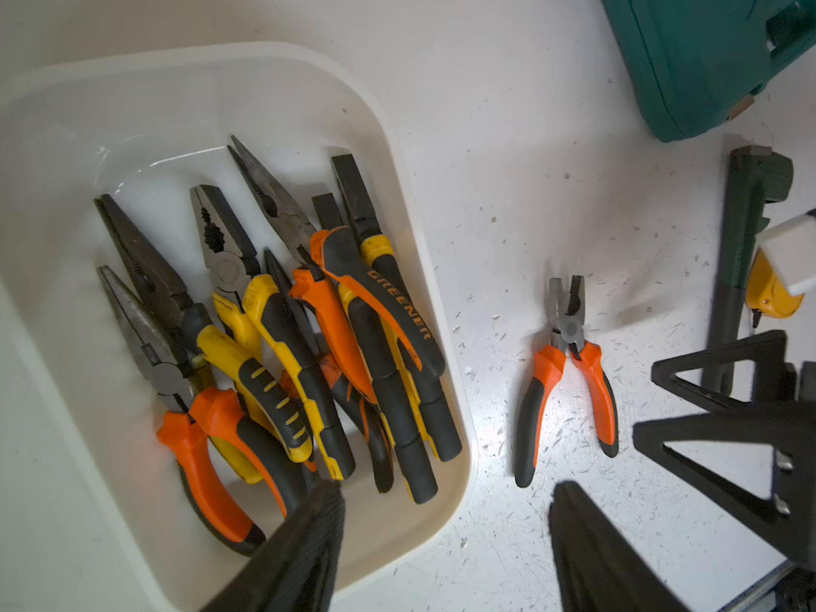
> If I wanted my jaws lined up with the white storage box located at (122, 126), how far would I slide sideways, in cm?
Left by 15.7 cm.
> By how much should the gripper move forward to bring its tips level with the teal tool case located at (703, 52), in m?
About 0.214 m.
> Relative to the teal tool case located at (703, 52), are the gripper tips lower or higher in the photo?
Lower.
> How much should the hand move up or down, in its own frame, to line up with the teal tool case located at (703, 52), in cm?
Up by 12.6 cm.
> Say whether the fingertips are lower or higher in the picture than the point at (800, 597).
Higher.
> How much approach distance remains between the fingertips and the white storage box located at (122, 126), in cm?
About 12.1 cm.
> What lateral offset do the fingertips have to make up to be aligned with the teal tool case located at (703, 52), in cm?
Right by 17.2 cm.
